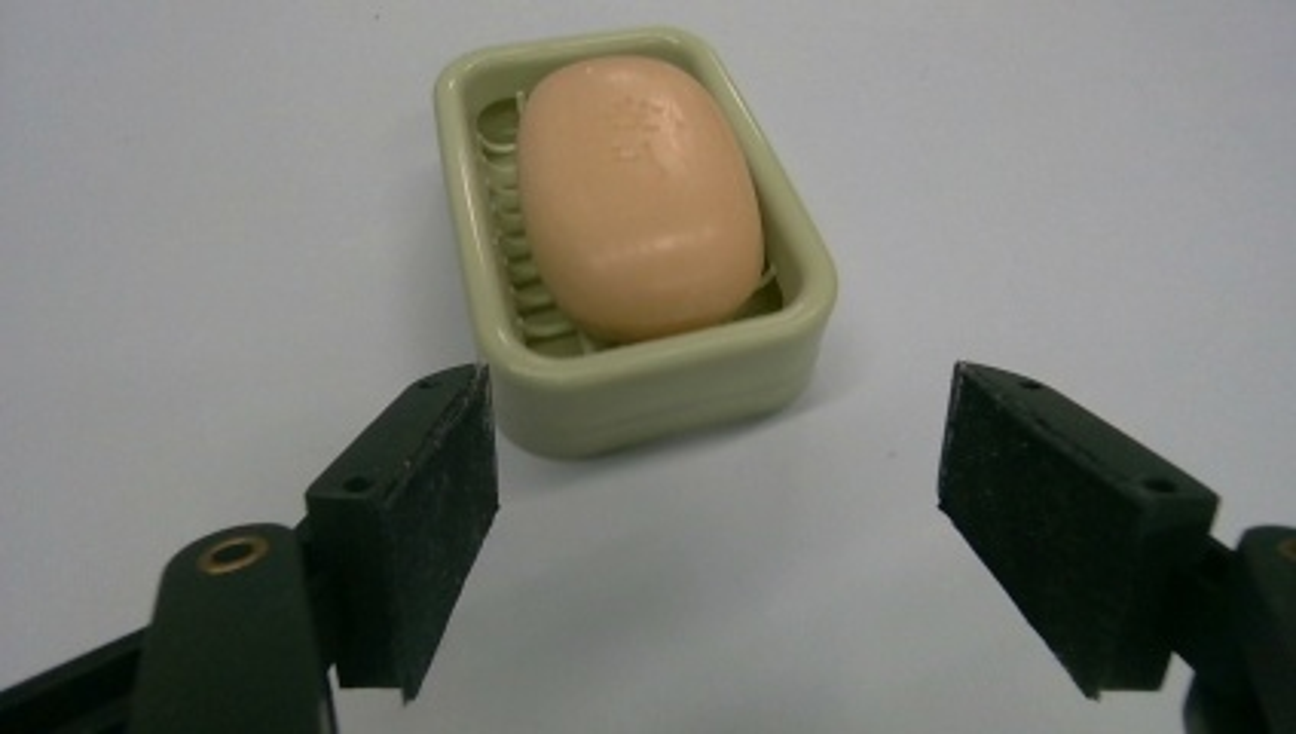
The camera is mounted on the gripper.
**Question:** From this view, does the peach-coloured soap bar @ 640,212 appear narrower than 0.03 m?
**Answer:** No.

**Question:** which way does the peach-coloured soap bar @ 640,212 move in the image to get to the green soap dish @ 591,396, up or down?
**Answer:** Down.

